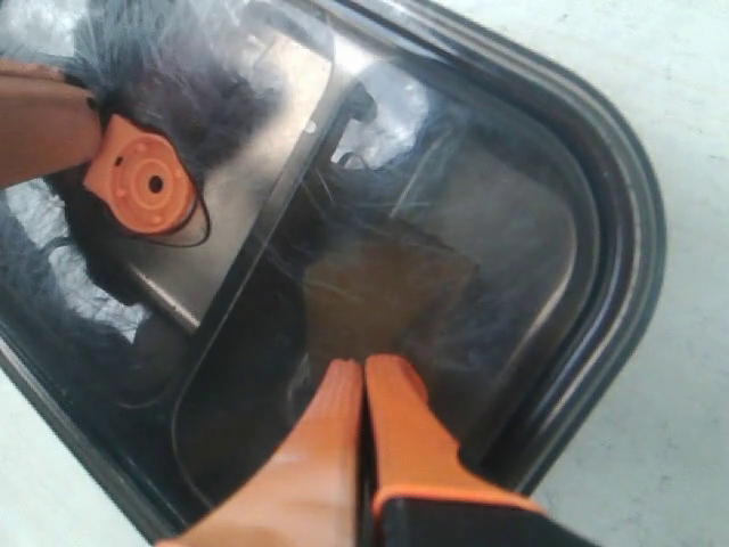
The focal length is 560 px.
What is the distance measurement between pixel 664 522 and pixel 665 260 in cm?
7.1

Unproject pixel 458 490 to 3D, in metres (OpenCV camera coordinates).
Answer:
(0.012, 0.030, 0.070)

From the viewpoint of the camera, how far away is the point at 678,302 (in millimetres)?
151

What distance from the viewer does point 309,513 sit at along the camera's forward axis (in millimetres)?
66

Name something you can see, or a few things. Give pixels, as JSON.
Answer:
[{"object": "cheese", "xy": [388, 291]}]

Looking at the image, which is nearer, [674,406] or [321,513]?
[321,513]

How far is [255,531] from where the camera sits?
0.062m

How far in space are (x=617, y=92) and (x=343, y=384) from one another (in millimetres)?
115

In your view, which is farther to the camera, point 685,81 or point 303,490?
point 685,81

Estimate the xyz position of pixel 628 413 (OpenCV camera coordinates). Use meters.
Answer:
(0.073, 0.045, 0.156)

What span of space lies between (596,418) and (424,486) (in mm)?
107

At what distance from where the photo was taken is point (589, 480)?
0.527 feet

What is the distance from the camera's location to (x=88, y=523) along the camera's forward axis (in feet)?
0.803

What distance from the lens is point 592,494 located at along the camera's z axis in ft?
0.525

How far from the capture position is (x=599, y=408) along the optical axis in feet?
0.522

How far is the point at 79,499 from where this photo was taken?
247 millimetres

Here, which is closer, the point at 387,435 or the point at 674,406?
the point at 387,435

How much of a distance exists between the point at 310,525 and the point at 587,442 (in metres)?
0.123
